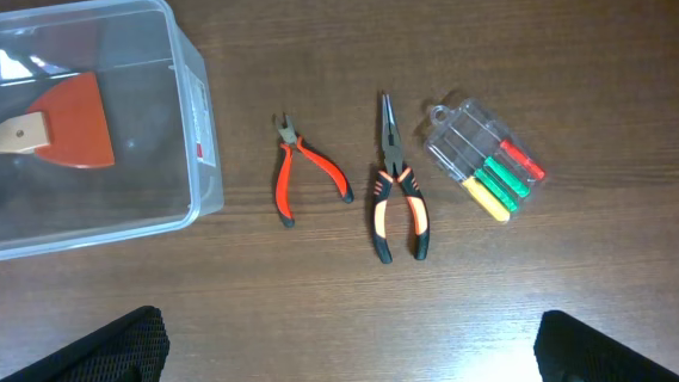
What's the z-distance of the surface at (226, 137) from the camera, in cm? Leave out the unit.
40.0

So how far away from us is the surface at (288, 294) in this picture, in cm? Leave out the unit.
39.6

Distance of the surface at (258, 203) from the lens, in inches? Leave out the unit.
15.7

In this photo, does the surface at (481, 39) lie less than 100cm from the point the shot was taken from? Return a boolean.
True

